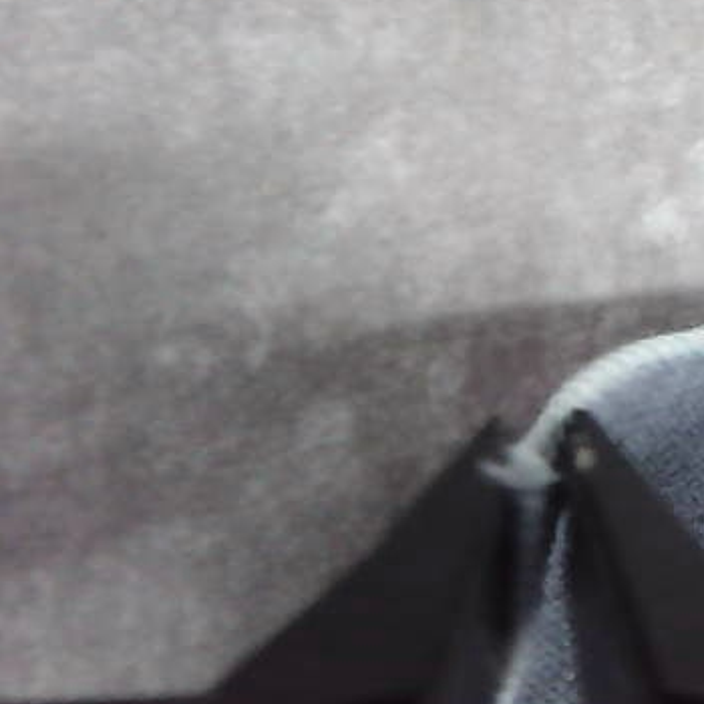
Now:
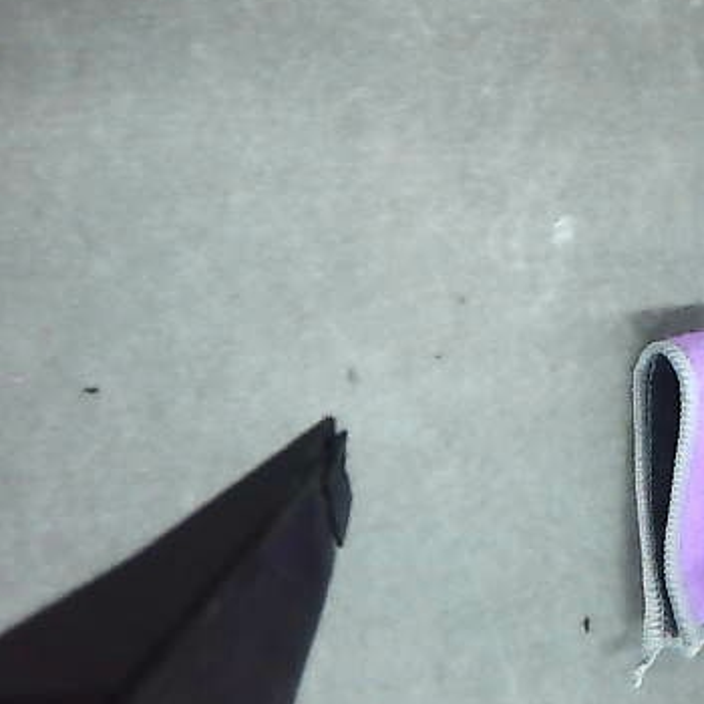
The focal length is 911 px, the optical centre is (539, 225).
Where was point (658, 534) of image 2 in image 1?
out of view
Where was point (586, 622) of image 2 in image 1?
out of view
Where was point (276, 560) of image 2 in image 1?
on the gripper
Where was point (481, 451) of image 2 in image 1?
out of view
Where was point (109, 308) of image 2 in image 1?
out of view
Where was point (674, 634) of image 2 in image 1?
out of view
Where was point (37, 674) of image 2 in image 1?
on the gripper
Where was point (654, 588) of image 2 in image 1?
out of view
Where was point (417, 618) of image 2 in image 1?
out of view
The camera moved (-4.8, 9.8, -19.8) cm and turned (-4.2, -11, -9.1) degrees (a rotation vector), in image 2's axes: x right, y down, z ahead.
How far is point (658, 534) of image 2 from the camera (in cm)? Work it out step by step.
Same point in image 1: out of view, so can't triangulate
Depth ≈ 32.8 cm
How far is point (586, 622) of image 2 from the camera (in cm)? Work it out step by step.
Same point in image 1: out of view, so can't triangulate
Depth ≈ 32.9 cm
